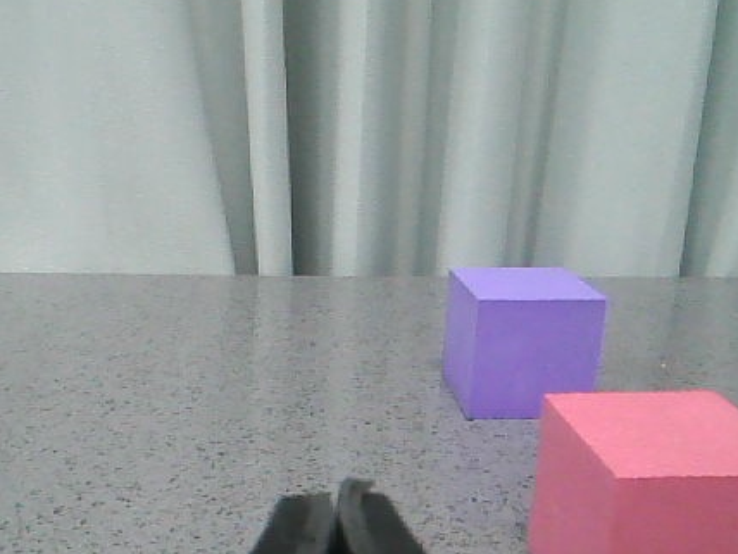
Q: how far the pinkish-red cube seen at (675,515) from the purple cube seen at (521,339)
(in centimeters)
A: Roughly 16.7 cm
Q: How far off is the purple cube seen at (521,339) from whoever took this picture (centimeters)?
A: Roughly 39.1 cm
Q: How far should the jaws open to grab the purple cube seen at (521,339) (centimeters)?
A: Roughly 7.8 cm
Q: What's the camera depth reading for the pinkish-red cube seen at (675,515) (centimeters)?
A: Roughly 23.3 cm
